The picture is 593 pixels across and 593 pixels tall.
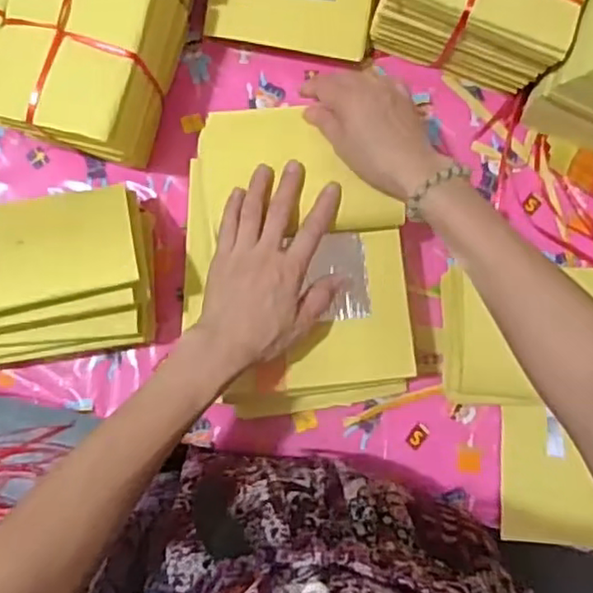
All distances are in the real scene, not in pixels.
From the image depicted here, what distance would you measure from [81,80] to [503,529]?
0.546 metres

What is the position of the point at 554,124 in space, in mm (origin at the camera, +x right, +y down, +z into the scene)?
(267, -181, 665)

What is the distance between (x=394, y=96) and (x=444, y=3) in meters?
0.107

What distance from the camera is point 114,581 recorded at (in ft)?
1.626

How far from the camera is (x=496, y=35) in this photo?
0.547 meters

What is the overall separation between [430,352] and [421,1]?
0.331m

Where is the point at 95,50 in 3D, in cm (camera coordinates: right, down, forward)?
(-16.5, -20.3, 51.8)

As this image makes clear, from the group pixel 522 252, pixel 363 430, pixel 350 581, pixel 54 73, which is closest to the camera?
pixel 350 581

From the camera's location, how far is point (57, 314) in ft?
1.812

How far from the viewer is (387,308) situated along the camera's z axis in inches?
22.67

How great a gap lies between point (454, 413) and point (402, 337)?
0.130 m

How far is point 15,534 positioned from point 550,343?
1.065 feet

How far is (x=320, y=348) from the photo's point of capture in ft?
1.876

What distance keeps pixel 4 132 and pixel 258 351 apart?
14.39 inches

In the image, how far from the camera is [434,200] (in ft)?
1.529

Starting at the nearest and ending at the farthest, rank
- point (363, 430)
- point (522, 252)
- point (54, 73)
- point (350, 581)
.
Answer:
point (350, 581)
point (522, 252)
point (54, 73)
point (363, 430)

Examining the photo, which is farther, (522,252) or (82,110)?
(82,110)

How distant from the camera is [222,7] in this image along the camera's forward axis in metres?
0.625

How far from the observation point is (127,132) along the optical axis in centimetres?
55.9

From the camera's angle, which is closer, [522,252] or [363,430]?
[522,252]

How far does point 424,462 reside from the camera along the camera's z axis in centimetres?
65.6

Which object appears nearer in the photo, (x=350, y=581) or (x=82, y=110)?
(x=350, y=581)

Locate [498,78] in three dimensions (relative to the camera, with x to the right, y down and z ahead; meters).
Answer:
(0.199, -0.217, 0.627)
